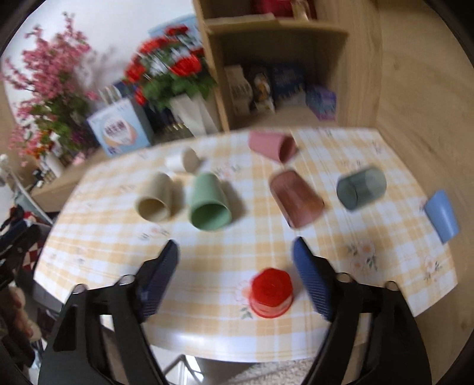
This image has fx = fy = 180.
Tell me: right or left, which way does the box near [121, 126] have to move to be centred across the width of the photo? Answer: Right
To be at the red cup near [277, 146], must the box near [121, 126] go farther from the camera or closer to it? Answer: Closer
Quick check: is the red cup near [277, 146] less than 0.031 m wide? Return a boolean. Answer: False
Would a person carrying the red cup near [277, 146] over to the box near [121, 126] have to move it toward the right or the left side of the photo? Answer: Left
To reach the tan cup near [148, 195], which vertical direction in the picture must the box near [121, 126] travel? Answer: Down
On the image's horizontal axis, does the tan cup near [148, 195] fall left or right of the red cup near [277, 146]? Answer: Left
